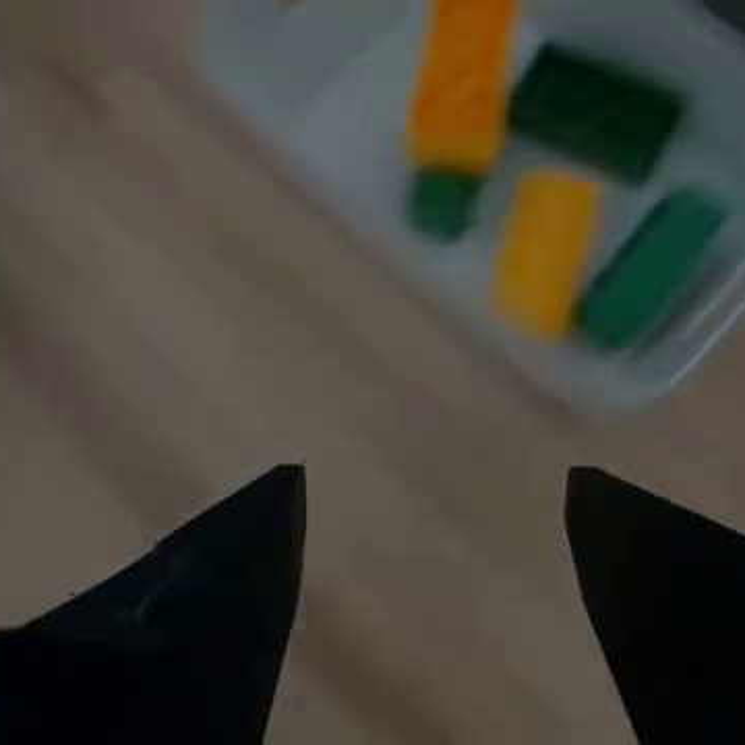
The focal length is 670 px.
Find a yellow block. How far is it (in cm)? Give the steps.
Pixel: (553, 214)
Edges: (523, 328), (568, 171)
Size in the image = sqrt((568 - 523)**2 + (328 - 171)**2) = 163 px
True size ~ 6.1 cm
Depth = focal length * true size / size in the image = 670 * 6.1 / 163 = 25.1 cm
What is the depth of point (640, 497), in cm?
9.1
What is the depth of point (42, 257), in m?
0.30
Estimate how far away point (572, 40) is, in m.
0.28
